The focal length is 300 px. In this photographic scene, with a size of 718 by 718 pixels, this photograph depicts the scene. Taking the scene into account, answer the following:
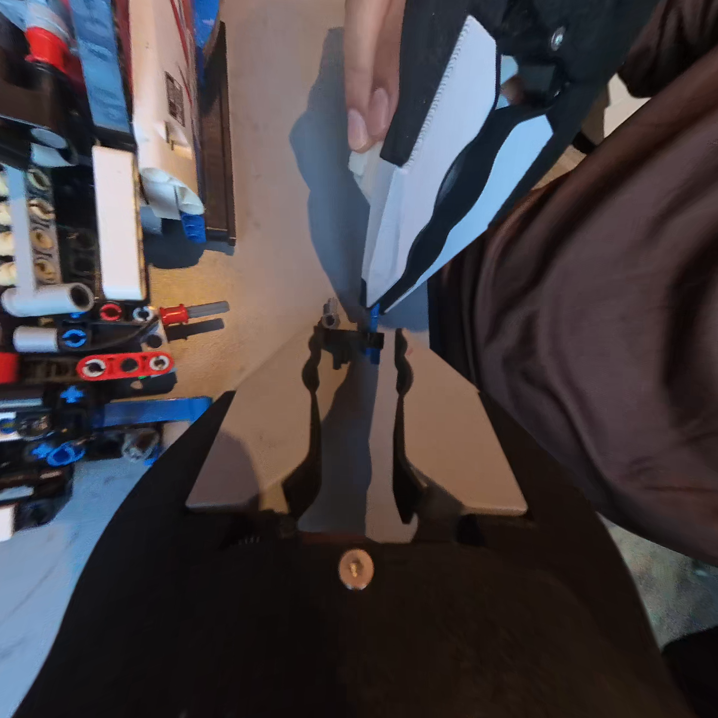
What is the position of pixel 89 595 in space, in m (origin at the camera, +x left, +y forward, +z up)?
(0.045, 0.050, -0.039)

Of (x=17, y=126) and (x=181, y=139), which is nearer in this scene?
(x=17, y=126)

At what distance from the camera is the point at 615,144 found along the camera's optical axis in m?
0.245

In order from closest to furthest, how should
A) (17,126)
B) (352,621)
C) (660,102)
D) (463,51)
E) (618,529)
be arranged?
(352,621) < (17,126) < (463,51) < (660,102) < (618,529)

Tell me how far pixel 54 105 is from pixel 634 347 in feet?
1.040

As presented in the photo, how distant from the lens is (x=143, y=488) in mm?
66

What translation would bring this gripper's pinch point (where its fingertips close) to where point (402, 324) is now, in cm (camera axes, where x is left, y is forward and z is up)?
(-2.7, 3.3, 0.6)

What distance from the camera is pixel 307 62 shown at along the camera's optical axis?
163 millimetres

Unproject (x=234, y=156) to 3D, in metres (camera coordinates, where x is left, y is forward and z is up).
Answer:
(0.058, 0.140, 0.094)

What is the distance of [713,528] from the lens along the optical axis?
208mm

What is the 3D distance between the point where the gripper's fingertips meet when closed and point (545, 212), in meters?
0.230

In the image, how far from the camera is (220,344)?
5.19 inches

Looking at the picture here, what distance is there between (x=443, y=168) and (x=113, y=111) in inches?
3.97

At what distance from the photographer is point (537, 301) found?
25.0cm

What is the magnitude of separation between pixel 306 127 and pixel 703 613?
139.77 inches

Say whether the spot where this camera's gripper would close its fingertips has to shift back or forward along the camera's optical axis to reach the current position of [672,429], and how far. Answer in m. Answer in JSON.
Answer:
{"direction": "forward", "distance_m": 0.061}

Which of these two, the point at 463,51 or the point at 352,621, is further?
the point at 463,51

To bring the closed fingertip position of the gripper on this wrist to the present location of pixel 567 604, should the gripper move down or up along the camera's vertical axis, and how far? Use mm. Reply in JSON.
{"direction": "down", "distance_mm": 54}

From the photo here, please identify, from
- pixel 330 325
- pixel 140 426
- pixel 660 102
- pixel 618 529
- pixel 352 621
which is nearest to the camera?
pixel 352 621

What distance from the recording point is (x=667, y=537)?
9.24 inches

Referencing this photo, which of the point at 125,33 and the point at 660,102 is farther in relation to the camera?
the point at 660,102

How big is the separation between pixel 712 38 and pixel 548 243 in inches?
7.34

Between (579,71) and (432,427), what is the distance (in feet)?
0.448

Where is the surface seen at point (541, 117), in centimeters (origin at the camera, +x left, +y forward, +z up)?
(-7.0, 11.6, 9.3)

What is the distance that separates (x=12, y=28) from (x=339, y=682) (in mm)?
153

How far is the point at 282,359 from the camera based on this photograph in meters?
0.107

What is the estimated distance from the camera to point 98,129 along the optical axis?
79 millimetres
